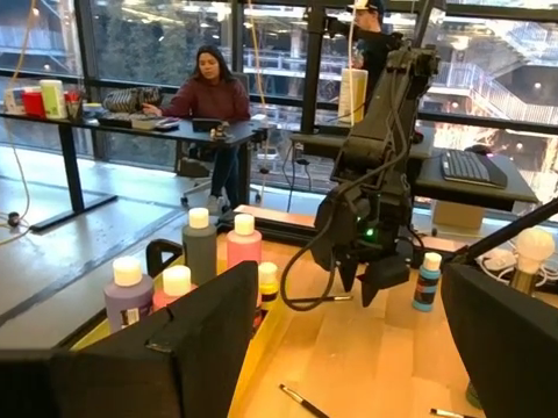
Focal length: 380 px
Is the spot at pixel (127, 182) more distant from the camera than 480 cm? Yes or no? No
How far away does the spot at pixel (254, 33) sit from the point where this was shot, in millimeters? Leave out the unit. 3389
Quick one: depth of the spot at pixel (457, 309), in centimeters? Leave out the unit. 9.2
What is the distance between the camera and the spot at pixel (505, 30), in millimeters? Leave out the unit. 2852
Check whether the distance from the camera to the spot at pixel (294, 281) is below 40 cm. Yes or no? No
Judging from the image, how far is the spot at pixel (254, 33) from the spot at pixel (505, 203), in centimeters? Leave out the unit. 293.7
